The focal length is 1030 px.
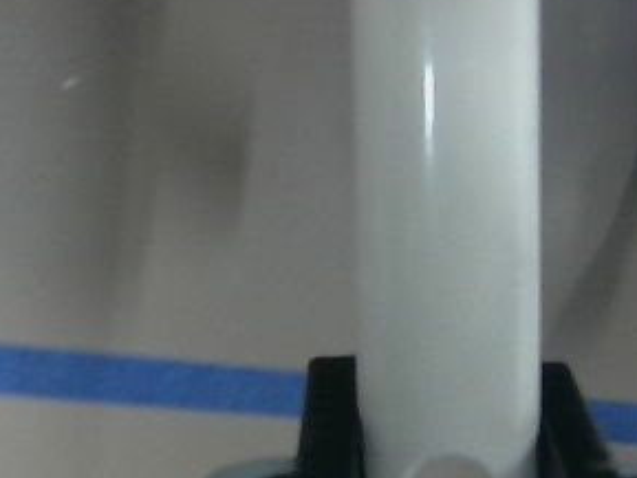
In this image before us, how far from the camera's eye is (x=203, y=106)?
0.588 ft

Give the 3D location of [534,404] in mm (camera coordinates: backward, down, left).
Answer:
(-133, 21, -28)

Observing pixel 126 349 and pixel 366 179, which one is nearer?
pixel 366 179

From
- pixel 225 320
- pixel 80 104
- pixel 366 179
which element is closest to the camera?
pixel 366 179

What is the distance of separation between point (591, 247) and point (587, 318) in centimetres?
1.6

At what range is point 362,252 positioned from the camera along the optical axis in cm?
13.0

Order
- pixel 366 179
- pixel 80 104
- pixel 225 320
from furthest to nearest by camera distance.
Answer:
1. pixel 225 320
2. pixel 80 104
3. pixel 366 179

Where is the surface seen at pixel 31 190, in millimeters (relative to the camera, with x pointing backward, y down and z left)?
(-179, -8, 49)

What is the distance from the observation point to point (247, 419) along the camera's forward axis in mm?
206

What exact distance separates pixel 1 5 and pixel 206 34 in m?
0.033

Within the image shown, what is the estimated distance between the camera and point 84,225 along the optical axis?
0.183 m

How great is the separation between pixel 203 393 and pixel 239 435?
0.012 m

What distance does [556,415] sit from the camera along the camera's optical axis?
13.8 cm

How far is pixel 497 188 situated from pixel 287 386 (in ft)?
0.302

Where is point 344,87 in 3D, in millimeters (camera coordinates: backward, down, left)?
(-183, -27, -5)

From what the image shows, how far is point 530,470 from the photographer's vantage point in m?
0.134

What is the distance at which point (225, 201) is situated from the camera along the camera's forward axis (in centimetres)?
18.7

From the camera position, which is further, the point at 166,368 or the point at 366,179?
the point at 166,368

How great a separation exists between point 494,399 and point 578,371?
95 mm

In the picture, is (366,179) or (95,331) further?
(95,331)

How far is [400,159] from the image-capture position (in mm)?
124

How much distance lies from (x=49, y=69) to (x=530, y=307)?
0.296ft

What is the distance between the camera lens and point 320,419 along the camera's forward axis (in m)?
0.136
